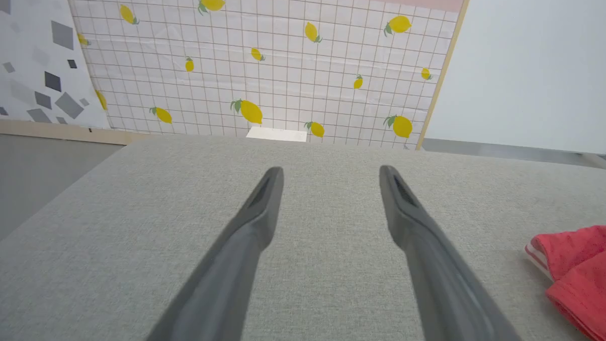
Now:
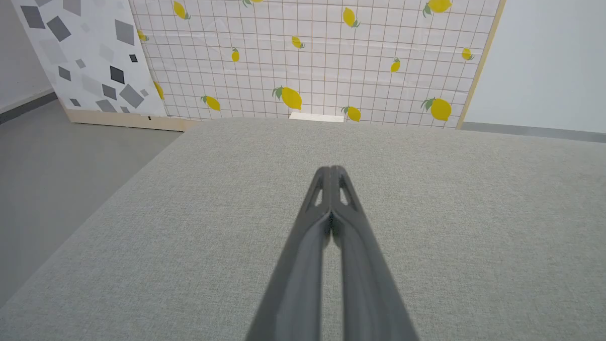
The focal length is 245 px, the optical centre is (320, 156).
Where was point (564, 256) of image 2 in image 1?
[529, 297]
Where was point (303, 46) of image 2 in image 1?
[263, 58]
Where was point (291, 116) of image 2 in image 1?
[250, 131]
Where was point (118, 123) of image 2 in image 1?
[54, 135]
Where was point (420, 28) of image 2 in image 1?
[381, 47]
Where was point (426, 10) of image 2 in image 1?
[387, 30]
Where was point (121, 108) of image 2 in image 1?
[57, 118]
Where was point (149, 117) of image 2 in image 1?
[89, 129]
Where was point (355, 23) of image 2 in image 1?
[317, 39]
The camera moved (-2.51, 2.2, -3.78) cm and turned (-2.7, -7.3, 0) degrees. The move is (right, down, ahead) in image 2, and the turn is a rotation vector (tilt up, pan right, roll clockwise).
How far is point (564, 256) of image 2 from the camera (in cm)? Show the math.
In image 1: (529, 297)
Lens distortion: too large to triangulate
Depth ~ 23.9 cm
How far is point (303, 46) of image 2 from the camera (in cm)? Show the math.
In image 1: (263, 58)
Lens distortion: small
Without the rotation = (263, 58) rotated by (2.7, 7.3, 0) degrees = (294, 47)
Shift in x = 294 - 303 = -9 px, too small to triangulate
Depth ~ 87.6 cm
